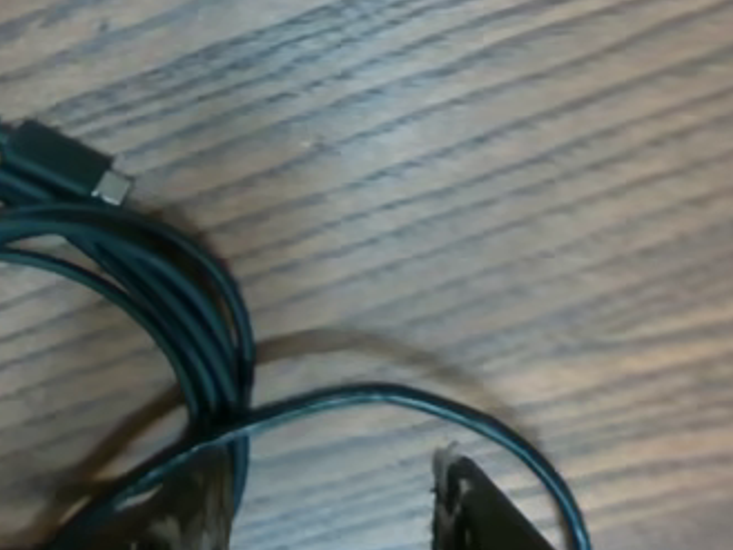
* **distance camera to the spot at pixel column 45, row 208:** 15.5 centimeters.
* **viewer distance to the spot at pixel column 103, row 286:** 16.5 centimeters.
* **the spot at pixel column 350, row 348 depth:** 17.8 centimeters.
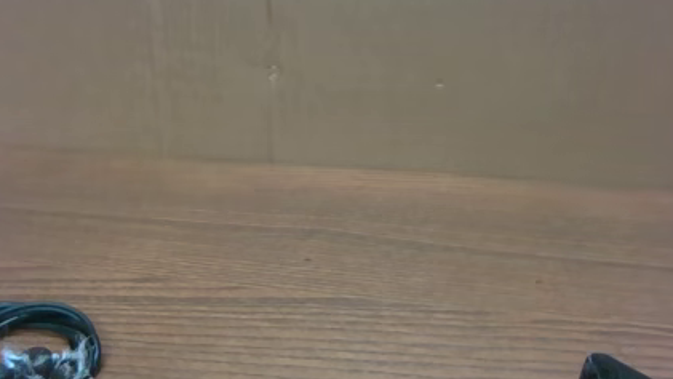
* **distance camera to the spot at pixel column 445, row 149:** 61.5 centimeters.
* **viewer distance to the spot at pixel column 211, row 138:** 64.7 centimeters.
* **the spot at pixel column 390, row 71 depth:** 58.7 centimeters.
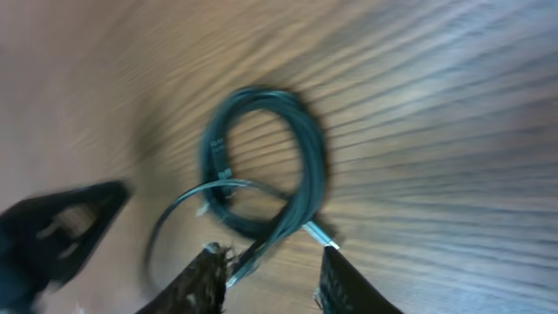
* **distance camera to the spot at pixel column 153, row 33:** 27.6 centimeters.
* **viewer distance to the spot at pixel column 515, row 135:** 12.5 centimeters.
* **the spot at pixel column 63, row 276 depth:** 21.2 centimeters.
